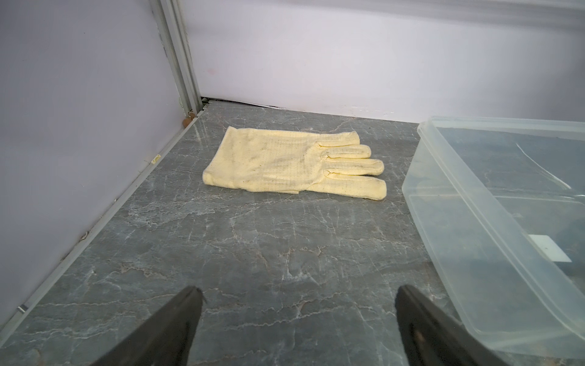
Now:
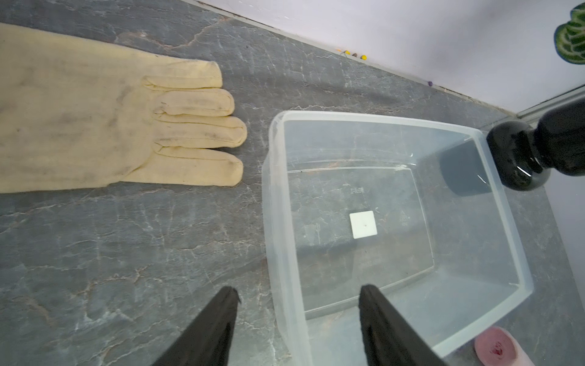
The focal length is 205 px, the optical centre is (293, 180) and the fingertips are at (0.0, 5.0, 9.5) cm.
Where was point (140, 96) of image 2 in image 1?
[314, 150]
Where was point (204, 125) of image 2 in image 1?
[353, 162]
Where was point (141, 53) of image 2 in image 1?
[312, 134]
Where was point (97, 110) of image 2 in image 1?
[294, 156]
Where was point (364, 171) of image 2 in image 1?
[512, 200]
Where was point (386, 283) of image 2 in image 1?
out of view
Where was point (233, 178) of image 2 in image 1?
[381, 191]
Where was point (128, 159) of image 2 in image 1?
[311, 177]
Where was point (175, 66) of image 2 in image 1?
[331, 136]
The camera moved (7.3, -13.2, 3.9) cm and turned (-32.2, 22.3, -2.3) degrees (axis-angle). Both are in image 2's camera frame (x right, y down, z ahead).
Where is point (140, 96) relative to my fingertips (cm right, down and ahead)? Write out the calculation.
Match in image 1: (314, 150)
Lens distortion: small
With the camera's turn undone = (314, 150) rotated by (32.2, -22.3, 2.3) degrees = (228, -3)
Parallax in y = -3 - 96 = -99 px
Pixels from centre = -3 - 180 = -183 px
Depth = (focal length · move down - pixels from centre · move ahead) / parallax = (205 · (-13.2) - (-183) · 3.9) / (-99) = (-2706 - (-713.7)) / (-99) = -1992.3 / (-99) = 20.1 cm
Right of the camera ≈ -15.1 cm
Down from the camera ≈ -7.8 cm
Offset = (right, down, depth) - fingertips = (-15.1, -7.8, 20.1) - (0.0, 5.0, 9.5) = (-15.1, -12.8, 10.6) cm
Is that point where the fingertips would close? no
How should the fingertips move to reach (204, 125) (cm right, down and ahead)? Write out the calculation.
Match in image 1: (353, 162)
Lens distortion: small
With the camera's turn undone = (353, 162) rotated by (32.2, -22.3, 2.3) degrees = (277, 28)
Parallax in y = 28 - 125 = -97 px
Pixels from centre = 28 - 180 = -152 px
Depth = (focal length · move down - pixels from centre · move ahead) / parallax = (205 · (-13.2) - (-152) · 3.9) / (-97) = (-2706 - (-592.8)) / (-97) = -2113.2 / (-97) = 21.8 cm
Right of the camera ≈ -9.6 cm
Down from the camera ≈ -5.5 cm
Offset = (right, down, depth) - fingertips = (-9.6, -5.5, 21.8) - (0.0, 5.0, 9.5) = (-9.6, -10.5, 12.3) cm
Is that point where the fingertips would close? no
